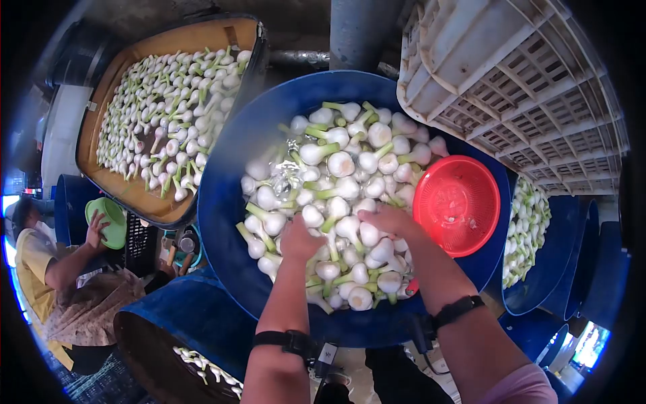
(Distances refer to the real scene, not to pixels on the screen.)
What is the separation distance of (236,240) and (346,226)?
27.0 centimetres

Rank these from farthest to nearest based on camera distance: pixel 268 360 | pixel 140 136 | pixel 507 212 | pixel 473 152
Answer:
pixel 140 136
pixel 473 152
pixel 507 212
pixel 268 360

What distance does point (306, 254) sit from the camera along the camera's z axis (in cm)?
36.1

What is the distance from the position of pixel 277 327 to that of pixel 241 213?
31.0 centimetres

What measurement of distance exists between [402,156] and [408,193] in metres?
0.090

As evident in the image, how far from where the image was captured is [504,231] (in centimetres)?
31.8

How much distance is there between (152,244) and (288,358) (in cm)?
103.1

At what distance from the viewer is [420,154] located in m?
0.449

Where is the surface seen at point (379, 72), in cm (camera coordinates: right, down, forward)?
(21.1, -46.9, 60.3)

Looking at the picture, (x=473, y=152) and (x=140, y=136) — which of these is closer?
(x=473, y=152)

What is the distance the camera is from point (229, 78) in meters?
0.574

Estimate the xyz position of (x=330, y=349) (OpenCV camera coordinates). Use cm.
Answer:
(1.6, 21.0, 24.6)

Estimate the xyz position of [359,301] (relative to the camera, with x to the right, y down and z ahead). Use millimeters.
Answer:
(89, 219, 426)

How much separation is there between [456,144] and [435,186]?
4.78 inches

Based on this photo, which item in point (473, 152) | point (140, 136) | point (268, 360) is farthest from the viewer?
point (140, 136)

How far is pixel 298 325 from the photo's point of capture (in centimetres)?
26.0

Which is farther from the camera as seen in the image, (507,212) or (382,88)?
(382,88)

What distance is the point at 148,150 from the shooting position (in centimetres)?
58.8

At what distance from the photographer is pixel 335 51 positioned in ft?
1.332

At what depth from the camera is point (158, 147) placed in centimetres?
58.7

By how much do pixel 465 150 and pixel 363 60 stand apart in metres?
0.327

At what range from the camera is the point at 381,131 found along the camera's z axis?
1.441 ft
